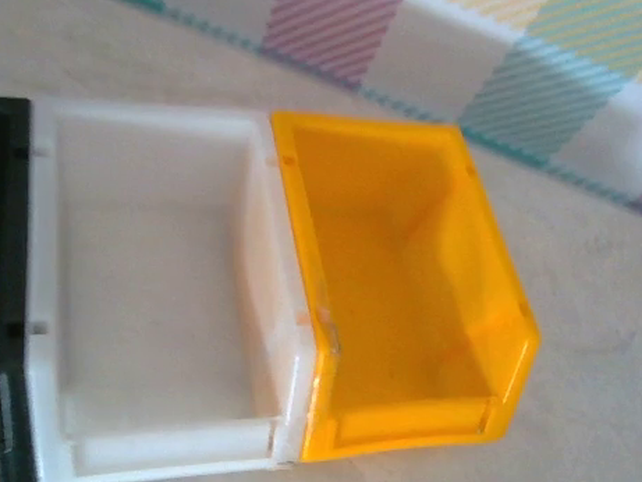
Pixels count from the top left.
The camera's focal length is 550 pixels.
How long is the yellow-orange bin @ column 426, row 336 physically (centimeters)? 18.0 centimetres
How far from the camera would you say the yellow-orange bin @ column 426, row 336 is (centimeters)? 34.3 centimetres
